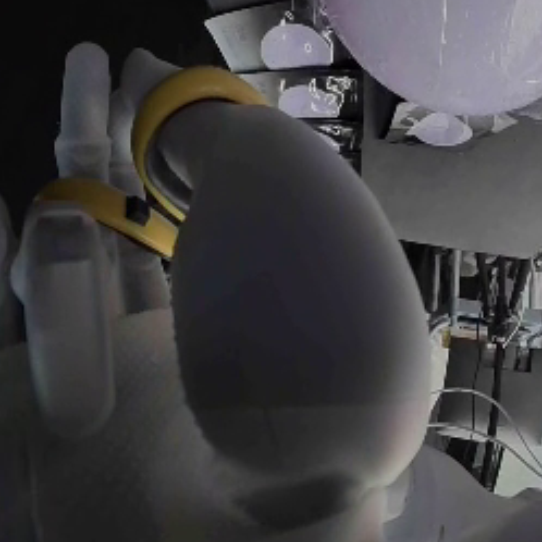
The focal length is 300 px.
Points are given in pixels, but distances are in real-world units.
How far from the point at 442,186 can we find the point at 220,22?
418 mm

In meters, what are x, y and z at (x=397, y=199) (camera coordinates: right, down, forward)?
(0.245, -0.096, 0.548)

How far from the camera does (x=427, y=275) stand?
5.889ft

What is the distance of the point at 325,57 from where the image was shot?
30.1 centimetres

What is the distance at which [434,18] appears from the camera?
0.310 feet

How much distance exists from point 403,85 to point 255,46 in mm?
230

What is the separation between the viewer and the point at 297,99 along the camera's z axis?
368 mm

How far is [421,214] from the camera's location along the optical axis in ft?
1.870

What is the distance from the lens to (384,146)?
0.427 meters

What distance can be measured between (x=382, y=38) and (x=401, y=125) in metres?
0.245

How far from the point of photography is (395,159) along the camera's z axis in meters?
0.449

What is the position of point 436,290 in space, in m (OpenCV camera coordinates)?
(0.974, 0.136, 1.674)

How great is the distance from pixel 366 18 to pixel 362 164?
1.281 ft

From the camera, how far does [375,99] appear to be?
0.349 meters

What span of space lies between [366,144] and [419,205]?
0.186m

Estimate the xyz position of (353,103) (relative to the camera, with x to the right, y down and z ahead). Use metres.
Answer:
(0.117, -0.167, 0.360)

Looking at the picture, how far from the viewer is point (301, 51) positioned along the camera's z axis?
0.972 ft

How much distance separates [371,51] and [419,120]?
0.232 m
